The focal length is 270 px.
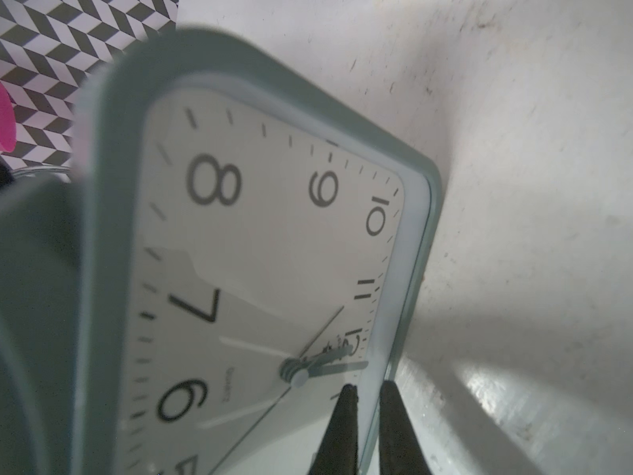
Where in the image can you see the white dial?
[260, 246]

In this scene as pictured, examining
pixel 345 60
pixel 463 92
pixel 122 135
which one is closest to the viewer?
pixel 122 135

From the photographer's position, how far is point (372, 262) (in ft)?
0.303

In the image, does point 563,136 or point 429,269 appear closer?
point 563,136

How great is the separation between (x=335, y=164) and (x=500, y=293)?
6.7 cm

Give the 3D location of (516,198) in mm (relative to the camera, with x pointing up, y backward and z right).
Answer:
(12, -78, 64)

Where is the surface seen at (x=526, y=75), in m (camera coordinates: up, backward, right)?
(0.048, -0.079, 0.067)

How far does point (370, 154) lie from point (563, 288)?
0.066m

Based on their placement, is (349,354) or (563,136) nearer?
(563,136)

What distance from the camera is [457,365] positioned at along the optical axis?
9.2 centimetres

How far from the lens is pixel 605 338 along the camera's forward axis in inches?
2.38

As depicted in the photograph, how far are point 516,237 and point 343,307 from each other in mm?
60

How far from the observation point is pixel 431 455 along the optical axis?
0.096m

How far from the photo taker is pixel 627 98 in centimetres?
6.0

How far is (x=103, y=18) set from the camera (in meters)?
0.442

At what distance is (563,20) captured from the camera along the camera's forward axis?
7.3 centimetres

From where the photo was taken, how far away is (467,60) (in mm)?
94
